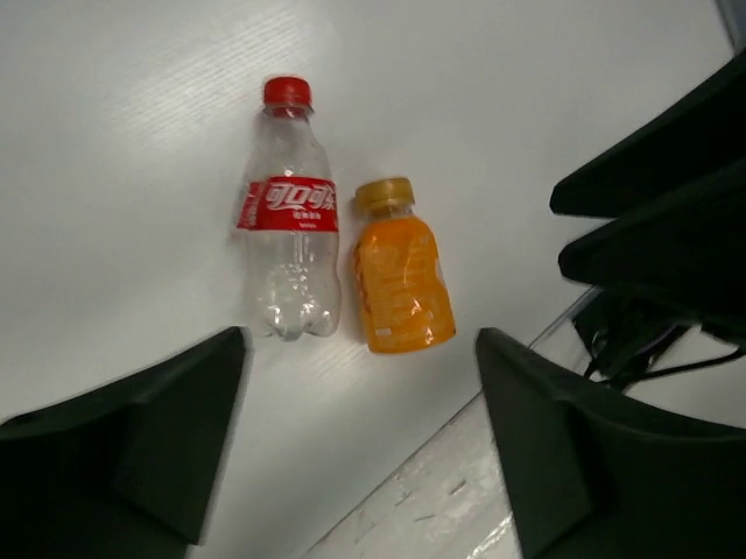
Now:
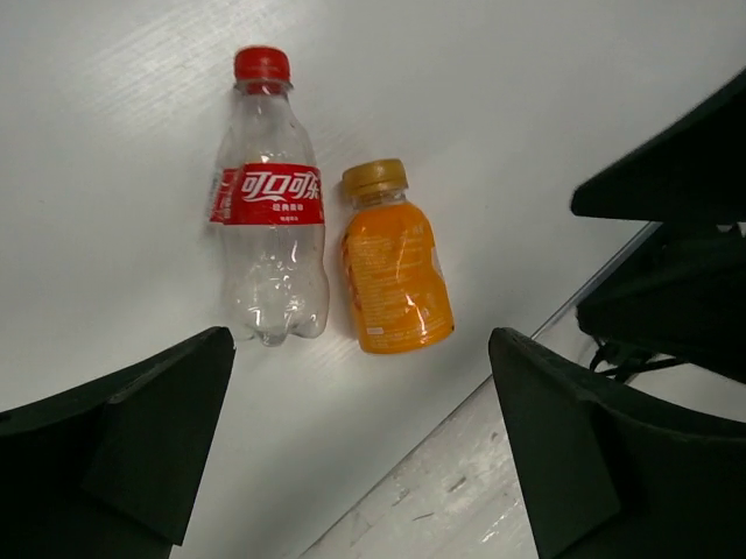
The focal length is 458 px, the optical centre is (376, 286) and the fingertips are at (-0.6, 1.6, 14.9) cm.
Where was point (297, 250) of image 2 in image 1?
[314, 255]
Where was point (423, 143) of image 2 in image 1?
[429, 165]
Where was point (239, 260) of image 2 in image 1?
[261, 262]
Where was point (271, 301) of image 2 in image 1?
[289, 300]
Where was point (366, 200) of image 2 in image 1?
[377, 214]
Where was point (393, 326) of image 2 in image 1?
[400, 327]
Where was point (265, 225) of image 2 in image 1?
[286, 231]
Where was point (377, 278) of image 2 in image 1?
[385, 283]
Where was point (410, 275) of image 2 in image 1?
[416, 281]
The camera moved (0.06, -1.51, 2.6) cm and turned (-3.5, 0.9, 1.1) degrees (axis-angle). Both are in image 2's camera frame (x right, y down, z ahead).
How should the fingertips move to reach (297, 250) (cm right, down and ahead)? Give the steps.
In image 1: (314, 255)
Lens distortion: small
Corrected for the turn = (314, 255) rotated by (3.5, -0.9, -1.1) degrees = (305, 228)
Parallax in y = 228 - 250 = -22 px
Pixels from centre = 228 - 286 = -58 px
Depth = (focal length * move down - pixels from centre * move ahead) / parallax = (458 * (-1.51) - (-58) * 2.6) / (-22) = (-691.58 - (-150.8)) / (-22) = -540.78 / (-22) = 24.6 cm
Right of the camera = (x - centre x) * depth / focal length = (297 - 376) * 24.6 / 458 = -4.2 cm
Down from the camera = (y - centre y) * depth / focal length = (250 - 286) * 24.6 / 458 = -1.9 cm
From the fingertips = (right, down, depth) - fingertips = (-4.2, -1.9, 24.6) - (-0.6, 1.6, 14.9) = (-3.6, -3.5, 9.7) cm
Between the fingers? no
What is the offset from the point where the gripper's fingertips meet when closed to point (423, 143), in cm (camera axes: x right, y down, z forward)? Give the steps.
In image 1: (429, 165)
Lens distortion: small
Corrected for the turn = (429, 165) rotated by (3.5, -0.9, -1.1) degrees = (420, 134)
Parallax in y = 134 - 143 = -9 px, too small to triangulate
Depth by eye: about 31.9 cm
Right of the camera = (x - centre x) * depth / focal length = (423 - 376) * 31.9 / 458 = 3.3 cm
Down from the camera = (y - centre y) * depth / focal length = (143 - 286) * 31.9 / 458 = -10.0 cm
From the fingertips = (right, down, depth) - fingertips = (3.3, -10.0, 31.9) - (-0.6, 1.6, 14.9) = (3.9, -11.6, 17.0) cm
Between the fingers? no
